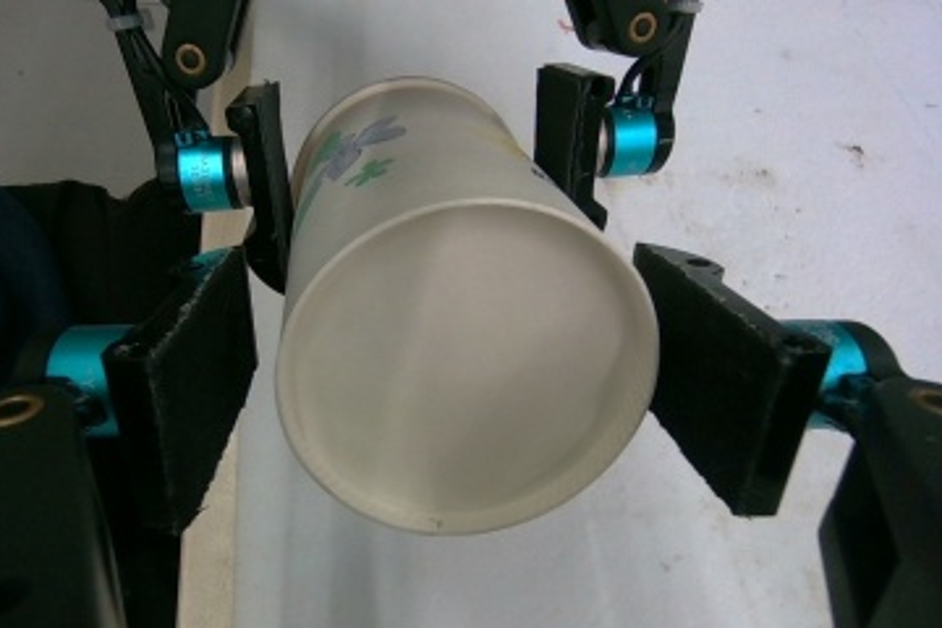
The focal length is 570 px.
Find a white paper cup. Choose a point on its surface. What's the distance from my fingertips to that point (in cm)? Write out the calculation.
Where the fingertips would meet: at (437, 346), depth ≈ 11.2 cm
White paper cup: at (467, 359), depth ≈ 7.4 cm
Ahead = object depth - fingertip depth = 7.4 - 11.2 = -3.8 cm
Right of the fingertips ≈ 0.1 cm
Down from the fingertips ≈ -0.1 cm
Total distance = √(ahead² + right² + down²) = √((-3.8)² + 0.1² + (-0.1)²) = 3.8 cm
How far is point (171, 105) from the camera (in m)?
0.107
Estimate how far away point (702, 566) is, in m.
0.161
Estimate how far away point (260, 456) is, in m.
0.167
